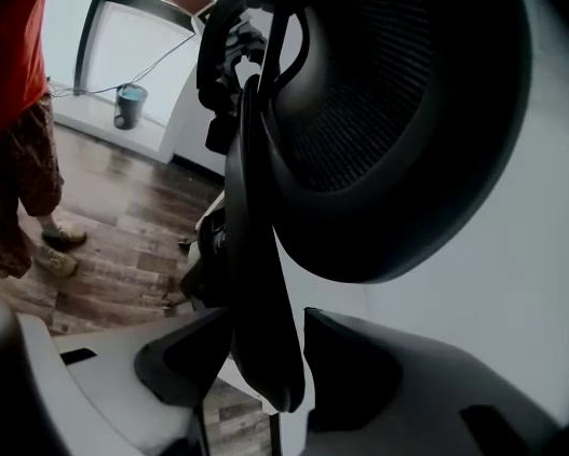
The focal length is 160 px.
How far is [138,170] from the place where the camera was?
2.875 ft

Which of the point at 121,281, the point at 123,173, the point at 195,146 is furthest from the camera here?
the point at 195,146

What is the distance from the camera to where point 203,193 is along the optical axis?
1241 millimetres

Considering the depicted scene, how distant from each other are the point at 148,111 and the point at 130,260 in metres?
1.212

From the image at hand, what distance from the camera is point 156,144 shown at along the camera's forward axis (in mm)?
968

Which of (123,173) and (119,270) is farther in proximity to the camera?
(123,173)

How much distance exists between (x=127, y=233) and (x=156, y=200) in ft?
1.022

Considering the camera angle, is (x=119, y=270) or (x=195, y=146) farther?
(x=195, y=146)

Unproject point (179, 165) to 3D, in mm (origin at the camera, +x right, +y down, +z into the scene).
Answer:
(-882, -530, 1162)

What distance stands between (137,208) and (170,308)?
662mm

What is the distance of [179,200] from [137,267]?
22.35 inches

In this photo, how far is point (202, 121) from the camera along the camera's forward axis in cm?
92.7

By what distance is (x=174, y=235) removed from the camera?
0.929 metres

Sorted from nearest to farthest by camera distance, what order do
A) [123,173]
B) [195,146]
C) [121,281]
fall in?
[121,281] < [123,173] < [195,146]

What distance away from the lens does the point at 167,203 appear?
97.1 cm

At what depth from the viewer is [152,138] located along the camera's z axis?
3.136ft

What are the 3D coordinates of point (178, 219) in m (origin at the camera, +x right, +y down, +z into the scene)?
(-0.732, -0.053, 0.992)

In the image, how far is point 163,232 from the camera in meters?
0.879

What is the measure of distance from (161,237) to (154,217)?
14.4 centimetres

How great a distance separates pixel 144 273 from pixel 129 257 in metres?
0.127

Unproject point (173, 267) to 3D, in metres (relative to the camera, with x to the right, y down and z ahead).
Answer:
(-0.667, 0.246, 0.842)

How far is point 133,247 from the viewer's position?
702 millimetres
